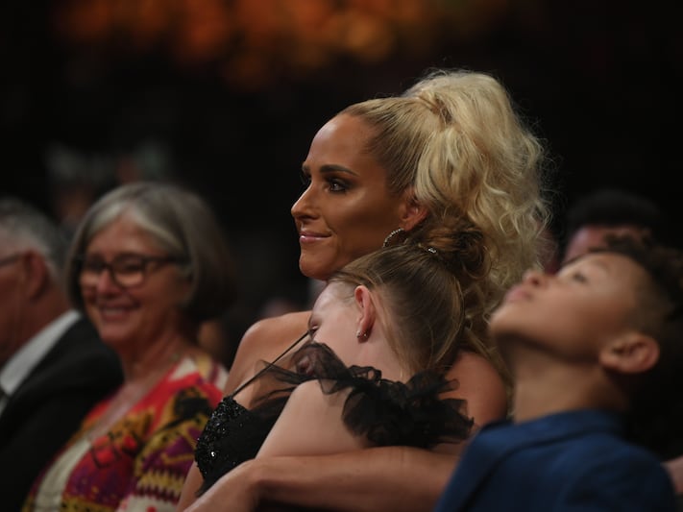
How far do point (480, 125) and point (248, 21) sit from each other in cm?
1058

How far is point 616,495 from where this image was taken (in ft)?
12.3

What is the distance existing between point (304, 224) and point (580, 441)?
70.0 inches

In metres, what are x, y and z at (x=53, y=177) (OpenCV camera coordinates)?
(-1.80, -0.49, 15.31)

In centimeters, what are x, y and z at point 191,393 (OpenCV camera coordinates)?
(-44, 41, 724)

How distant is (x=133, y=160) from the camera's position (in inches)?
617

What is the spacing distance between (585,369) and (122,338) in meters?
3.69

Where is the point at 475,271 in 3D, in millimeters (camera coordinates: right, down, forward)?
(301, 35, 5503)

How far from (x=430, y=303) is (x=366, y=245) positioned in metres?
0.51

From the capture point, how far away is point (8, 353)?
897 cm

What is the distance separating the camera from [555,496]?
381 cm

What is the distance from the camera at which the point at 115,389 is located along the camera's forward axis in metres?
8.13

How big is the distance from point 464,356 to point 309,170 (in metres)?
0.73

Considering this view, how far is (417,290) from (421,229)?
54 centimetres

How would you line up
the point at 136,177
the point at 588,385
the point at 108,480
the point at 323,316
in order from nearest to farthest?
the point at 588,385 < the point at 323,316 < the point at 108,480 < the point at 136,177

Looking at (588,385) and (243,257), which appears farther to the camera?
(243,257)

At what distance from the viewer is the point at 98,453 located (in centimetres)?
726

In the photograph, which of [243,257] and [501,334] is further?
[243,257]

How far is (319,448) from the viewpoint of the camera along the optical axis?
4711mm

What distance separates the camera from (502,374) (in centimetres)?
548

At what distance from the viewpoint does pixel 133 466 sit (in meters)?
7.19

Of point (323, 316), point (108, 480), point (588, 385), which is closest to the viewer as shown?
point (588, 385)
